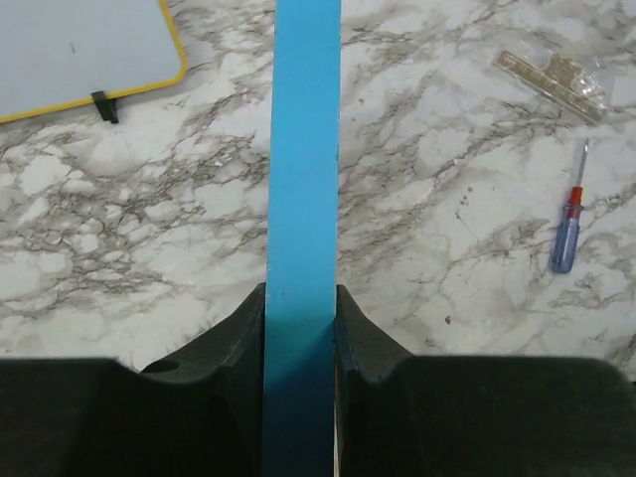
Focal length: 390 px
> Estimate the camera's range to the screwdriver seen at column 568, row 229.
Approx. 0.447 m
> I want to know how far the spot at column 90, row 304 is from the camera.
Approx. 0.432 m
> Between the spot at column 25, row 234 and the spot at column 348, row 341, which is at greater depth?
The spot at column 25, row 234
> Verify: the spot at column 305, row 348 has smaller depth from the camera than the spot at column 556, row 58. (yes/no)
Yes
